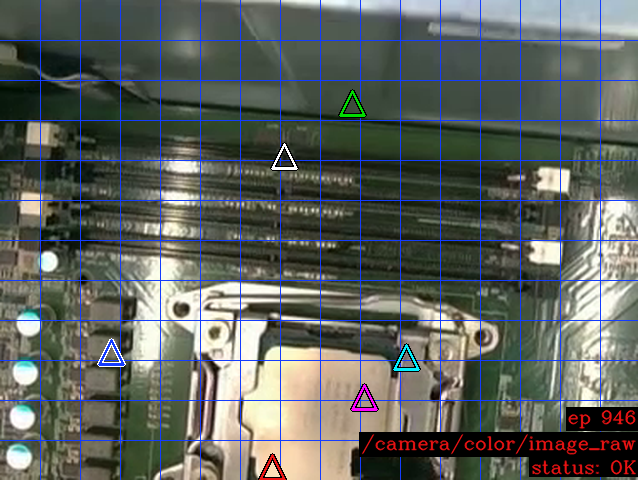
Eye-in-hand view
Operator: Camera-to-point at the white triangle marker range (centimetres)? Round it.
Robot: 21 centimetres.
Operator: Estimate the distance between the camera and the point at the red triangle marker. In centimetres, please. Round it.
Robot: 21 centimetres.
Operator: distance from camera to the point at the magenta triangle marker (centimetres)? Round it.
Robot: 21 centimetres.
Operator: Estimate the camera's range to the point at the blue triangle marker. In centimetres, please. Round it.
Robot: 21 centimetres.
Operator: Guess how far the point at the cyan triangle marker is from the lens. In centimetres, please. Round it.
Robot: 21 centimetres.
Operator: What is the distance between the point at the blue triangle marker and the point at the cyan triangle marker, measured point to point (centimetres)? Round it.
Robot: 9 centimetres.
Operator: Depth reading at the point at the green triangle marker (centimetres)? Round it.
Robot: 19 centimetres.
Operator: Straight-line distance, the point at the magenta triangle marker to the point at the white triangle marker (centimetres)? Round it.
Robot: 8 centimetres.
